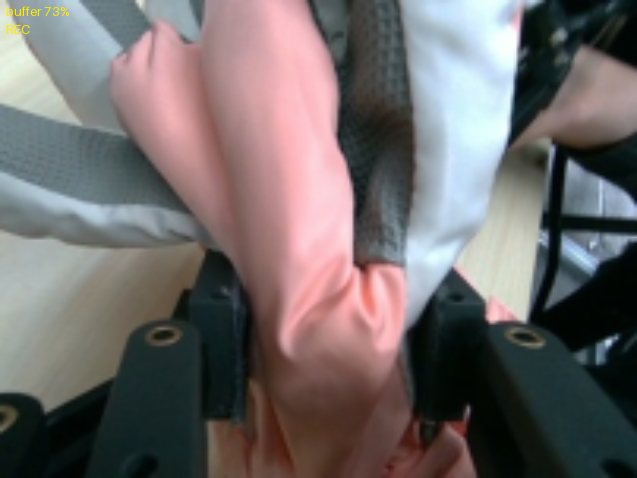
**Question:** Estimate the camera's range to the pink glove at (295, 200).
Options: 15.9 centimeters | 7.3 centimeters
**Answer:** 7.3 centimeters

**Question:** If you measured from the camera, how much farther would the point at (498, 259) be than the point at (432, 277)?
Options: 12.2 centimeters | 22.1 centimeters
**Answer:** 22.1 centimeters

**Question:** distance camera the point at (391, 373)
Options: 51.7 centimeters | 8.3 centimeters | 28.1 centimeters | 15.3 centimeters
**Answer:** 8.3 centimeters

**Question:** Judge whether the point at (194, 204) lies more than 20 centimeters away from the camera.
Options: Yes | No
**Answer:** No

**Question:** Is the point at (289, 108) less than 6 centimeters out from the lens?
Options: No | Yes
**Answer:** No

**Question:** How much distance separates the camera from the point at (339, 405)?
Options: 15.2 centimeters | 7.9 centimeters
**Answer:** 7.9 centimeters

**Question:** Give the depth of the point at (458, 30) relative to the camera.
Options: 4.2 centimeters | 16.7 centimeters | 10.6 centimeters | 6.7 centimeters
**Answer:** 6.7 centimeters

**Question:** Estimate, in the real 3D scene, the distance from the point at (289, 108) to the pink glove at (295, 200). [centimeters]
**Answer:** 1.5 centimeters

